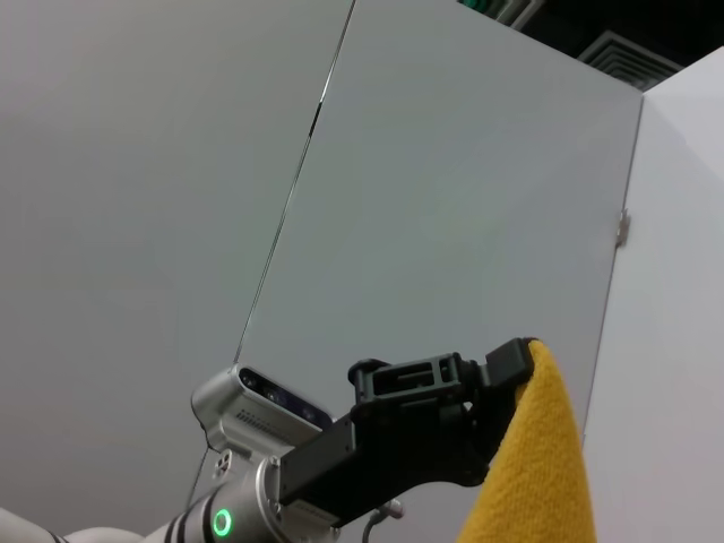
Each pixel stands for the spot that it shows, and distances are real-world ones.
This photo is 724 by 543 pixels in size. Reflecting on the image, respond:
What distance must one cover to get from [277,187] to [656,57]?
8.107 ft

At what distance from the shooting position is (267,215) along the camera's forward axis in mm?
703

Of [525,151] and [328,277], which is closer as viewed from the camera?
[328,277]

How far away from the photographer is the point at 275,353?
67.8cm

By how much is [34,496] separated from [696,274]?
66.1 cm

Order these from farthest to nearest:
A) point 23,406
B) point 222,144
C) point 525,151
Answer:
point 525,151
point 222,144
point 23,406

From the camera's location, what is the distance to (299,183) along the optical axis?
2.366 ft

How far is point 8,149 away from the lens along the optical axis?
2.117 feet

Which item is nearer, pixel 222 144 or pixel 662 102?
pixel 222 144

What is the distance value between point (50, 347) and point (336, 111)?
373mm

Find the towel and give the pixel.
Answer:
[537, 476]

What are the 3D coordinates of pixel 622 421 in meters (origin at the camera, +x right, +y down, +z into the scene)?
(0.267, 0.156, 0.728)

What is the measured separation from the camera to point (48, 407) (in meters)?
0.61

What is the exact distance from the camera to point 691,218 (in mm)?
742

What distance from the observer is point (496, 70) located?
2.723ft

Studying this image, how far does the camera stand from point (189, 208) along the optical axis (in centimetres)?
68.1

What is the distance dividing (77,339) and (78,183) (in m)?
0.15

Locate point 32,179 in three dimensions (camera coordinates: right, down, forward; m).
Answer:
(-0.315, -0.088, 0.646)
